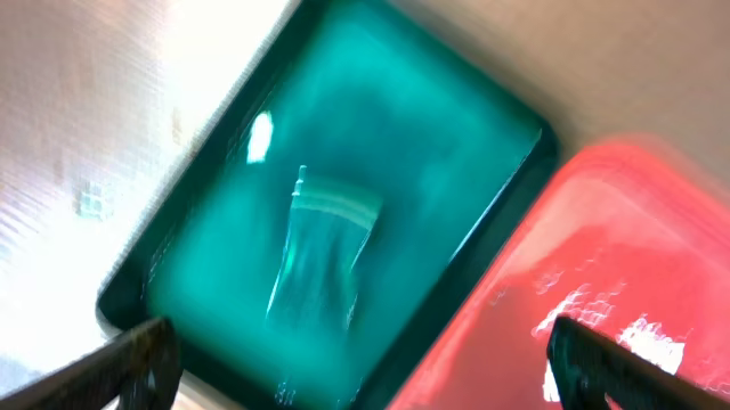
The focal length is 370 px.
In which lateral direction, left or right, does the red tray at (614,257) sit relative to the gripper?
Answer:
right
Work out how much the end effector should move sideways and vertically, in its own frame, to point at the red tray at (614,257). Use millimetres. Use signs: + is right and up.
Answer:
183, -81
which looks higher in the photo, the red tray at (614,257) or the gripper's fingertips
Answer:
the red tray at (614,257)
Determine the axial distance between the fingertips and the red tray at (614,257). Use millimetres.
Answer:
156
